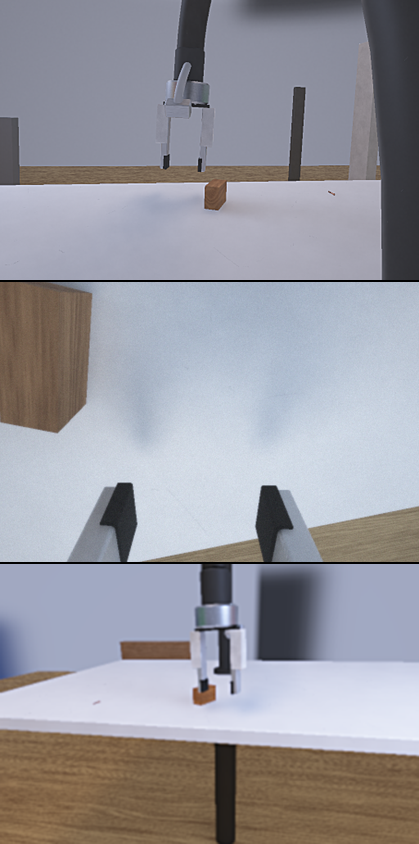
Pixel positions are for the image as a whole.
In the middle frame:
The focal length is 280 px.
If I want the fingers aimed exactly at the block, how do I shift them without going forward?
A: right: 6.2 cm, then down: 7.1 cm
B: left: 6.2 cm, then up: 7.1 cm
C: right: 6.2 cm, then up: 7.1 cm
D: left: 6.2 cm, then down: 7.1 cm
B

Along the tool's pointing axis, how far past the tip is the block in cm?
0.6 cm

